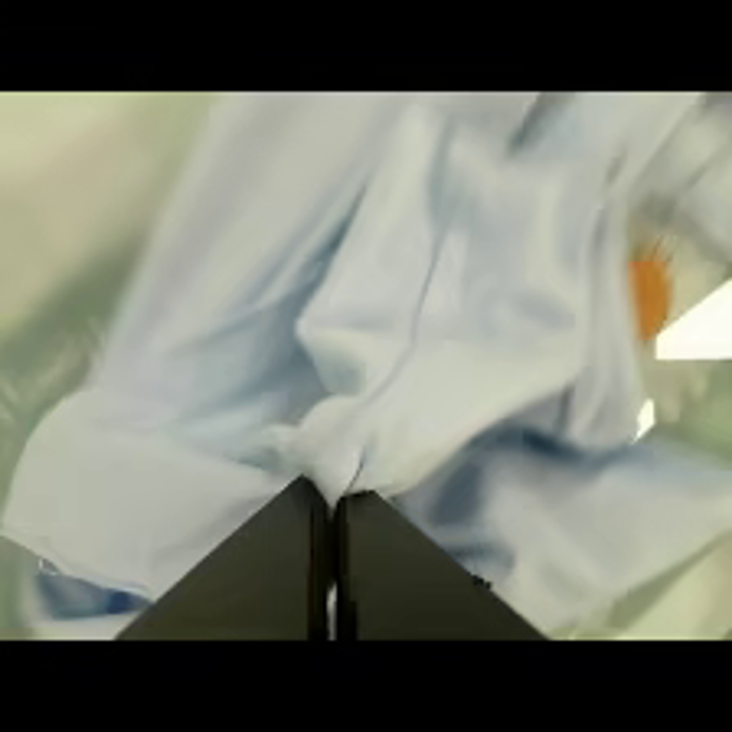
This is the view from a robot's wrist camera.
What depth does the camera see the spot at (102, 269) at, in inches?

~10.6 in.

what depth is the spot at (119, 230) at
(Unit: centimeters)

~26.7 cm.

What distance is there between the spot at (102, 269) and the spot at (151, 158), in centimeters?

~4.1 cm.

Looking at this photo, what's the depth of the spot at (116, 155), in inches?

~10.4 in.

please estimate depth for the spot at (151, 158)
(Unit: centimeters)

~26.5 cm.

